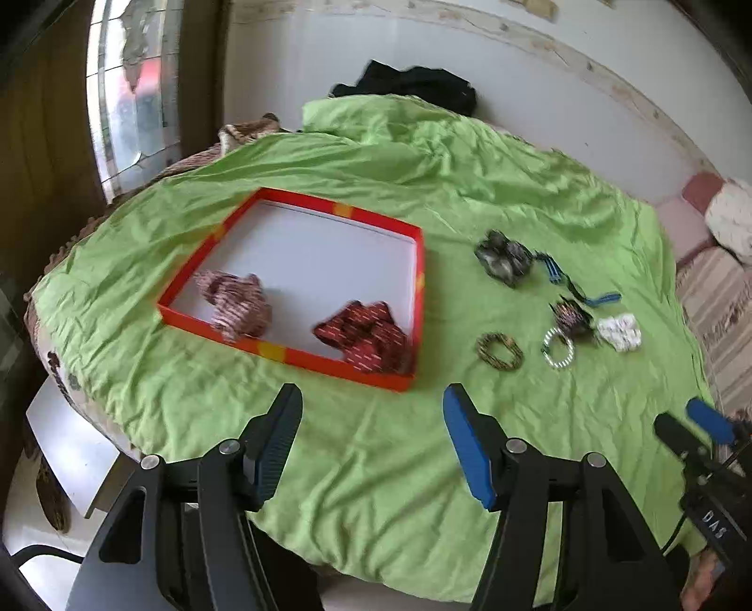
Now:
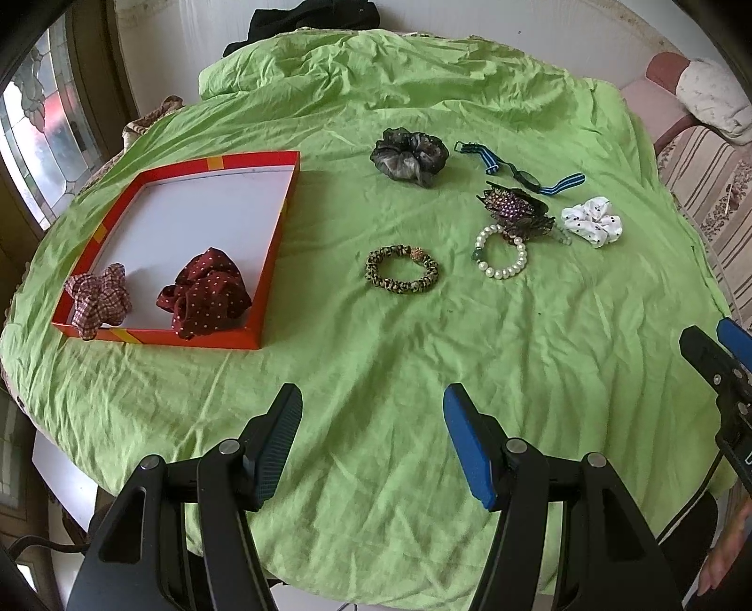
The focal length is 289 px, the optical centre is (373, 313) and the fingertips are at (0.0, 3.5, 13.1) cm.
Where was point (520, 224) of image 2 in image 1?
[574, 331]
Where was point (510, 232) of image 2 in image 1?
[565, 334]
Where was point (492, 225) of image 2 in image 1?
[555, 328]
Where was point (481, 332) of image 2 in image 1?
[546, 404]
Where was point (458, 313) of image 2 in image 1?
[533, 389]
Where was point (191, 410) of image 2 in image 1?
[346, 433]
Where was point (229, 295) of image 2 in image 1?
[396, 346]
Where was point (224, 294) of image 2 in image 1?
[393, 344]
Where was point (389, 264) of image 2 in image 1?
[493, 346]
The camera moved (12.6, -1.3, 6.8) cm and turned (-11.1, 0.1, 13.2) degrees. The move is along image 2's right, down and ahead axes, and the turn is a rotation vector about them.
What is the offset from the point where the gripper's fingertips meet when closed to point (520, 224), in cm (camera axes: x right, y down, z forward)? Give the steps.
Same point in image 1: (574, 331)
Lens distortion: too large to triangulate
Depth ≈ 26.9 cm
Right of the camera ≈ 15.7 cm
Down from the camera ≈ -9.5 cm
From the fingertips = (right, down, depth) - fingertips = (15.7, -9.5, 26.9) - (0.0, 3.5, 13.1) = (15.7, -13.0, 13.8) cm
Between the fingers? no
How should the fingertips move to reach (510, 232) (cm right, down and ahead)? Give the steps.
Same point in image 1: (565, 334)
Lens distortion: too large to triangulate
Depth ≈ 28.2 cm
Right of the camera ≈ 15.0 cm
Down from the camera ≈ -8.9 cm
From the fingertips = (right, down, depth) - fingertips = (15.0, -8.9, 28.2) - (0.0, 3.5, 13.1) = (15.0, -12.4, 15.1) cm
Between the fingers? no
